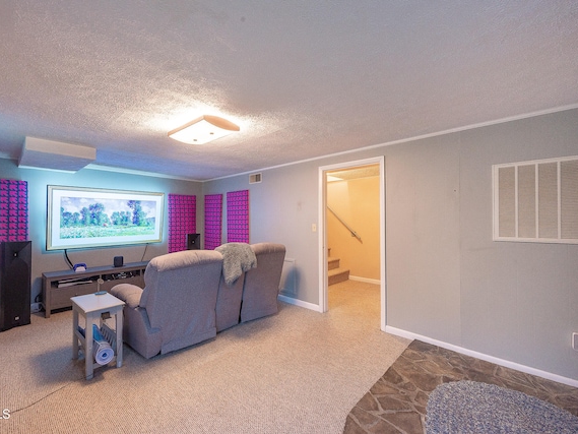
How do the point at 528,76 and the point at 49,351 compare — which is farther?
the point at 49,351

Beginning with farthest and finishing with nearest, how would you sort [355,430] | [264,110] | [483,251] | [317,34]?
[483,251] → [264,110] → [355,430] → [317,34]

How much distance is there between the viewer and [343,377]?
222cm

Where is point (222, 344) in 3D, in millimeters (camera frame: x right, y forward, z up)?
(-696, 2752, -1328)

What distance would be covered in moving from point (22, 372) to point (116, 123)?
2.27 m

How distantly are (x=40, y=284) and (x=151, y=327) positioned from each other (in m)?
2.77

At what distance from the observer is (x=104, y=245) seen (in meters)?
4.32

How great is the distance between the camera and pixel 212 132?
7.59 feet

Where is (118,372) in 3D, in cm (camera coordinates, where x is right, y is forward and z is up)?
(-145, 220, -131)

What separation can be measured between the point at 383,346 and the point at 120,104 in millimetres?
3260

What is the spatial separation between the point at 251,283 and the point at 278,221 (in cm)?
138

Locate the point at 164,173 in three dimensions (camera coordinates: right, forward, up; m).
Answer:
(-2.38, 4.96, 0.83)

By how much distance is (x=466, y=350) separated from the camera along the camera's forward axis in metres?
2.62

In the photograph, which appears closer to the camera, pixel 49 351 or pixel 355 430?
pixel 355 430

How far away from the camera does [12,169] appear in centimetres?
355

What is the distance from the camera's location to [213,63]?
146 centimetres

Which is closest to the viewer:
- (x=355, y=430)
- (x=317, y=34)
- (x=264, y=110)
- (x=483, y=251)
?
(x=317, y=34)

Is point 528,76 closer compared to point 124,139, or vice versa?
point 528,76

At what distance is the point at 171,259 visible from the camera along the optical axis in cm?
231

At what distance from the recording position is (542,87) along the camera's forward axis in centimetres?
184

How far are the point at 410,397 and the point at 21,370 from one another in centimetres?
319

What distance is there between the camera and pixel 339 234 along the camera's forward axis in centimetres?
617

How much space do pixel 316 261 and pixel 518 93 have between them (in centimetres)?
275
